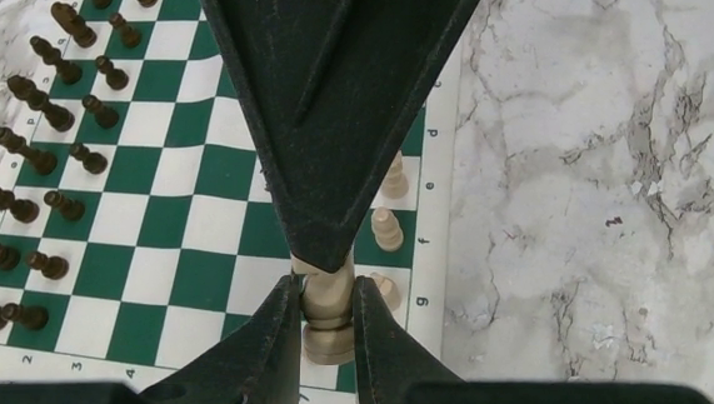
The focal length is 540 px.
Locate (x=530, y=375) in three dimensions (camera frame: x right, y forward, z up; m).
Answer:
(0.094, 0.288, -0.094)

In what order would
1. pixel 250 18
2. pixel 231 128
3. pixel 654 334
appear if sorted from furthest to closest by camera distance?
pixel 231 128 → pixel 654 334 → pixel 250 18

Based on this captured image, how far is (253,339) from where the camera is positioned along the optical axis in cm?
9.7

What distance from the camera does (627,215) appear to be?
1.027 ft

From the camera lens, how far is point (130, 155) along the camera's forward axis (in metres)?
0.386

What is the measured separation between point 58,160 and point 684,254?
16.46 inches

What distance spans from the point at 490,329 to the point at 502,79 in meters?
0.166

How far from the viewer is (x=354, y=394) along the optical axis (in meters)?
0.298

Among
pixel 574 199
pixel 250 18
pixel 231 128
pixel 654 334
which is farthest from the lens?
pixel 231 128

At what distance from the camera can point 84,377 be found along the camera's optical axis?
0.327 m

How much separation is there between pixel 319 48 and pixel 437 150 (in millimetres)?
243

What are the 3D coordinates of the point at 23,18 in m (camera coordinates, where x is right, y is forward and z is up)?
(-0.284, 0.461, 0.156)

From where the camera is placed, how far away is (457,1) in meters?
0.107

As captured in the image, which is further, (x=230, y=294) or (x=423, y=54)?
(x=230, y=294)

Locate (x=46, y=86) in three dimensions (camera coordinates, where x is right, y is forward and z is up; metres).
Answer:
(-0.244, 0.426, 0.090)

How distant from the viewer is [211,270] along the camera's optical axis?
1.118ft

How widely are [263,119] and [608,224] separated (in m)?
0.257

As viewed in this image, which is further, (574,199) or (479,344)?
(574,199)

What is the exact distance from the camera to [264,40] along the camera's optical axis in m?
0.113

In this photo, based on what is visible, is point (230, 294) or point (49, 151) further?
point (49, 151)

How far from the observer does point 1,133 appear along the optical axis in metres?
0.353

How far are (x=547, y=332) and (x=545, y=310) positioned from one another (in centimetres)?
1.2

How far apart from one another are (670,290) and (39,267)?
1.235ft
